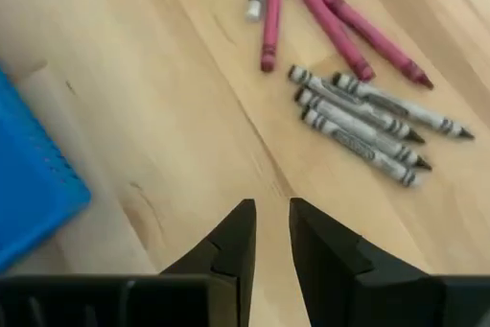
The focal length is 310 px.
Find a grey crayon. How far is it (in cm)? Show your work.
Position in the image: (405, 109)
Edges: (333, 78), (473, 138)
Apparent size = sqrt((473 - 333)^2 + (138 - 78)^2) = 152 px
Real size ≈ 9.2 cm
Distance from the camera = focal length * real size / apparent size = 310 * 9.2 / 152 = 18.8 cm
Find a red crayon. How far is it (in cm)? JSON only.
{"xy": [351, 18], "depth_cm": 19.4}
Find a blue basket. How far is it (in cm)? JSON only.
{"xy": [14, 192], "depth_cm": 18.2}
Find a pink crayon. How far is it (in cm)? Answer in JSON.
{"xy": [270, 24], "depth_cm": 19.2}
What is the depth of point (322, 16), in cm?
19.4
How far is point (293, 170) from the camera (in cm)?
18.5
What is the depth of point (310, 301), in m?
0.083
